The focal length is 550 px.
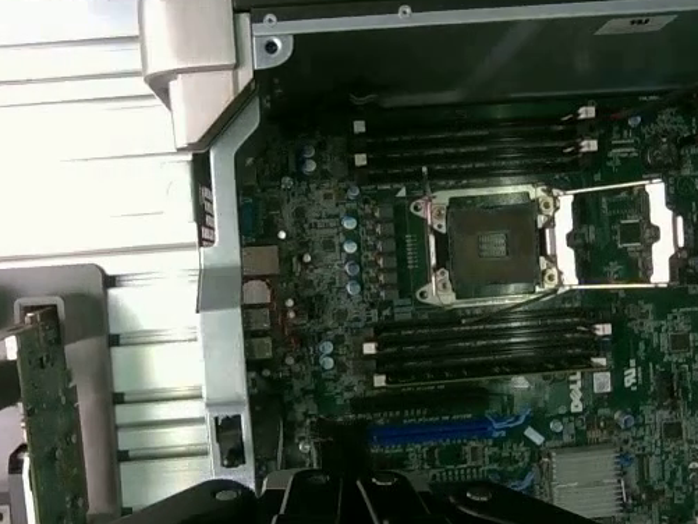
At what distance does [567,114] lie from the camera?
361 millimetres

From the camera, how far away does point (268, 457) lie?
0.253m

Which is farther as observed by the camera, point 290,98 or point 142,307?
point 142,307

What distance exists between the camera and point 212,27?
0.648 ft

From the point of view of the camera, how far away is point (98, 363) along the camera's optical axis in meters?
0.353

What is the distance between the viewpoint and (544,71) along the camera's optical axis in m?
0.315

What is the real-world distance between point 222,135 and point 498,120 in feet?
0.686

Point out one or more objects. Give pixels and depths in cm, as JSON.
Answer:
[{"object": "motherboard", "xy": [325, 255], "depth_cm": 35.1}, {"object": "gpu", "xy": [49, 421], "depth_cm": 29.3}, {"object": "open CPU socket", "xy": [485, 244], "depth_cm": 35.8}]

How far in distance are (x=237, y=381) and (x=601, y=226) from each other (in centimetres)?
27.3

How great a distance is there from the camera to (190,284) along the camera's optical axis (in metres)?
0.362

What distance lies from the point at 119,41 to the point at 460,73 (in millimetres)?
223

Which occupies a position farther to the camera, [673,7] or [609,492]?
[609,492]

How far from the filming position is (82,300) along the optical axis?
350 mm

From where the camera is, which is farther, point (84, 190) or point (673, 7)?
point (84, 190)

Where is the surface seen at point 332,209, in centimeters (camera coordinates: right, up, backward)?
(-1.1, 3.3, -35.1)

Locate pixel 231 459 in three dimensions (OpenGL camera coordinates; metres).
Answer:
(-0.043, -0.072, -0.196)

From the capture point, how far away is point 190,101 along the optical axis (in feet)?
0.657

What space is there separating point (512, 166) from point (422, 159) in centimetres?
5.8
